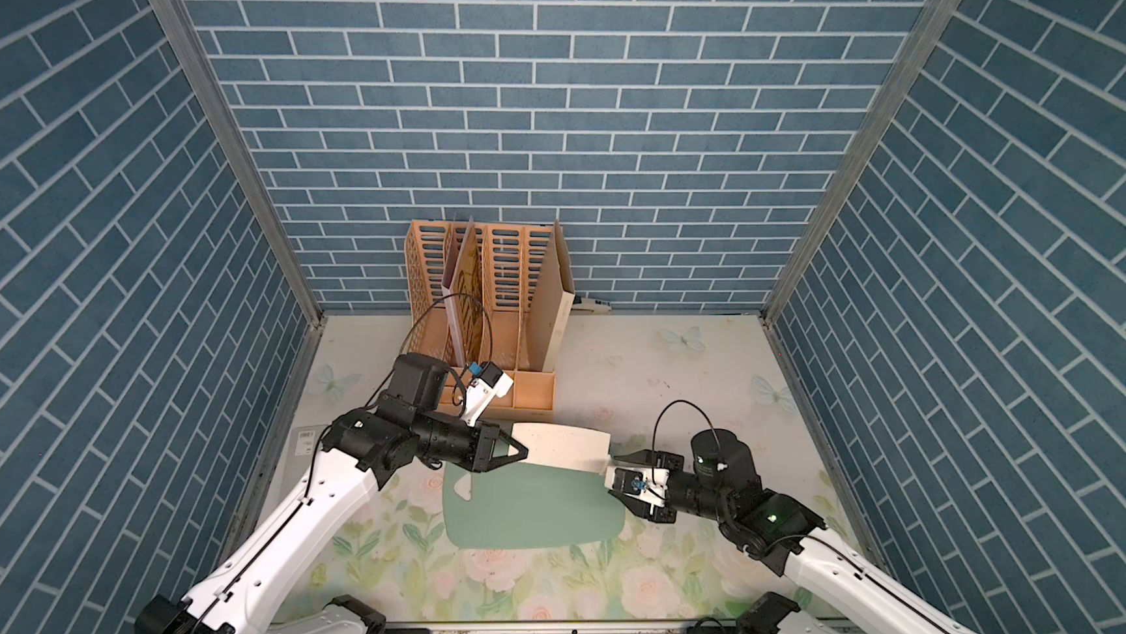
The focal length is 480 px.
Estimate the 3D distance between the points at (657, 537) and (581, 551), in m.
0.143
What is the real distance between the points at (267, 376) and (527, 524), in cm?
65.3
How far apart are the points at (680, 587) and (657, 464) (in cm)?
28.2
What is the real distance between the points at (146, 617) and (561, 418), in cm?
75.1
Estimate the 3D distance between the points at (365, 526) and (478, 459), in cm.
40.3
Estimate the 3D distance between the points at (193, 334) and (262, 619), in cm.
58.4
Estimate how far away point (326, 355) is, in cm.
115.5
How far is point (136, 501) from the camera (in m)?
0.695
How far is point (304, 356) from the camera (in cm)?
120.6
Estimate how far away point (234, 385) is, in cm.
93.4
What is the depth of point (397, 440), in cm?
52.9
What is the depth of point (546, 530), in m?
0.875
